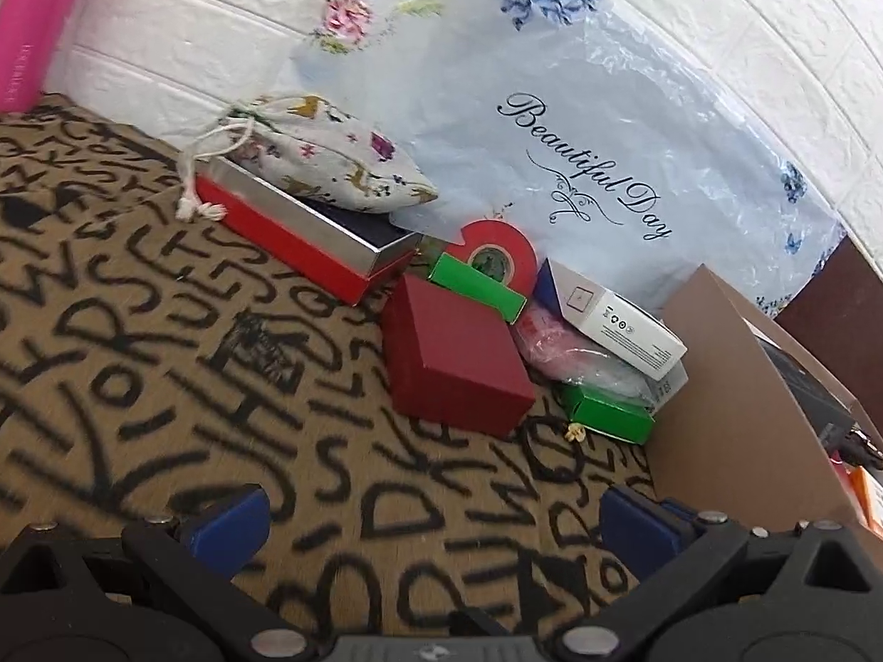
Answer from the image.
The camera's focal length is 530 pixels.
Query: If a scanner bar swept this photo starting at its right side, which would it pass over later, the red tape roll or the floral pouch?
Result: the floral pouch
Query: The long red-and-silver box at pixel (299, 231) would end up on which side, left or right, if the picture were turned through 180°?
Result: right
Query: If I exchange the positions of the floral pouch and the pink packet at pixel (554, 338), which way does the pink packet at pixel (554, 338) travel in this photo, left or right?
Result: left
